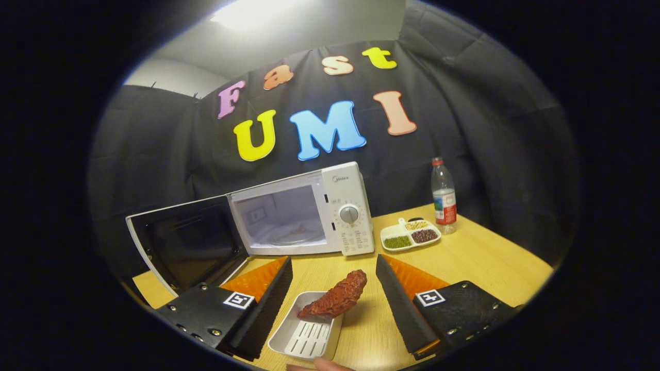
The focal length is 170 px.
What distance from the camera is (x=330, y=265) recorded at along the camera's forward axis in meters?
0.36

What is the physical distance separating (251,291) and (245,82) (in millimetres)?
1436

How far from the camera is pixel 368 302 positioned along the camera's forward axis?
8.16 inches

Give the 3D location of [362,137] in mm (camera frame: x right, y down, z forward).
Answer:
(129, -305, 782)

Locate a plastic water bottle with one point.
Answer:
[443,197]

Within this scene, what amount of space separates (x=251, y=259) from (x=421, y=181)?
0.80 metres

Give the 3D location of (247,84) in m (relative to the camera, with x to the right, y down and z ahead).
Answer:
(-0.654, -0.914, 0.867)

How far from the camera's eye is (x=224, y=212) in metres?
0.41

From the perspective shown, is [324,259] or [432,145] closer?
[324,259]

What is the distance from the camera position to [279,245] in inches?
17.73

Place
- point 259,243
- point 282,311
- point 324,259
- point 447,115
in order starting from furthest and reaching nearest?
1. point 447,115
2. point 259,243
3. point 324,259
4. point 282,311

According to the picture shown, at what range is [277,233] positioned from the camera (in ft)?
1.81

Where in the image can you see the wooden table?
(479, 263)

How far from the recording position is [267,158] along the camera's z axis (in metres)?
0.86

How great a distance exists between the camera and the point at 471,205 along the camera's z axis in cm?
66.8

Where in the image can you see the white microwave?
(301, 216)

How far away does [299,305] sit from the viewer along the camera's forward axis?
190mm

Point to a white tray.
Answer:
(309, 335)

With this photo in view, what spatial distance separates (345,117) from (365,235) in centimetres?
69.2

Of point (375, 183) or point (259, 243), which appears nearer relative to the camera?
point (259, 243)

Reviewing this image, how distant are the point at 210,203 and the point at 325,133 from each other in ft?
2.11
